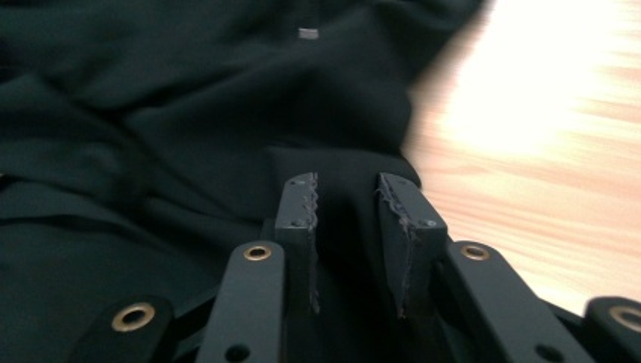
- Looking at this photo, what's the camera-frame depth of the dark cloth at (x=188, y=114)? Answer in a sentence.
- Along the camera's viewing axis, the dark cloth at (x=188, y=114) is 7.4 inches out.
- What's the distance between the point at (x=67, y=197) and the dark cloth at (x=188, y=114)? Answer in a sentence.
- The 3D distance between the point at (x=67, y=197) and the dark cloth at (x=188, y=114) comes to 3.3 inches.
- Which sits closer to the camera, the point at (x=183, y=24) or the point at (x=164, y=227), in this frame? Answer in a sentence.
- Of the point at (x=183, y=24) and the point at (x=164, y=227), the shallower in depth is the point at (x=164, y=227).
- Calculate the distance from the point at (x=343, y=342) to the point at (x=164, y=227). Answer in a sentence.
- The direct distance between the point at (x=343, y=342) and the point at (x=164, y=227) works out to 4.4 inches.
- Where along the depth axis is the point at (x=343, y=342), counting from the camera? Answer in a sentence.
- Seen from the camera, the point at (x=343, y=342) lies at a depth of 4.8 inches.
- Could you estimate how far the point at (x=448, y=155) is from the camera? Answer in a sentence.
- The distance between the lens and the point at (x=448, y=155) is 7.5 inches.
